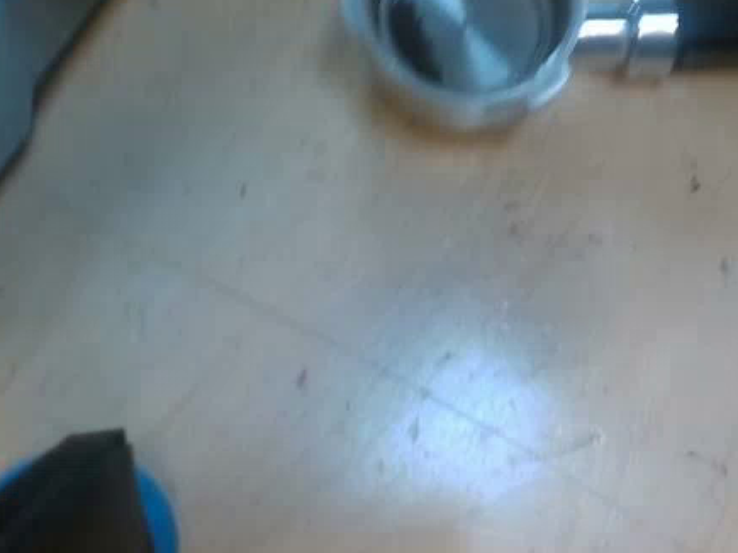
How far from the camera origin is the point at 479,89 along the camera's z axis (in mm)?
284

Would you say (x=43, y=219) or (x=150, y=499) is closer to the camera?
(x=150, y=499)

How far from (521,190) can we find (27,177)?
137 mm

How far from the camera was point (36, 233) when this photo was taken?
28.4cm

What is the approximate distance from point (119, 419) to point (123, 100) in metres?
0.089

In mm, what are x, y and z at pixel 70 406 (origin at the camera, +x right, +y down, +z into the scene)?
(-77, 34, 274)

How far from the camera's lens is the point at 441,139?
0.977 feet

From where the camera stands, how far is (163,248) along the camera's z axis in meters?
0.285

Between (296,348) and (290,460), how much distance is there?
30 mm

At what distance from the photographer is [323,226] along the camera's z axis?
290mm

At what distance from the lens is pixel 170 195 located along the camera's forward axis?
28.9cm

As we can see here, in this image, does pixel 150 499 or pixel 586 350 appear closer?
pixel 150 499

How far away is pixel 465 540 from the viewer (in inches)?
10.70

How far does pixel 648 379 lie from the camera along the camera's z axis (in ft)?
0.934

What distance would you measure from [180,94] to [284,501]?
0.117m

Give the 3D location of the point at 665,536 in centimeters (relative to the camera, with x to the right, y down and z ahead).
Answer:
(8.0, 7.0, 27.5)
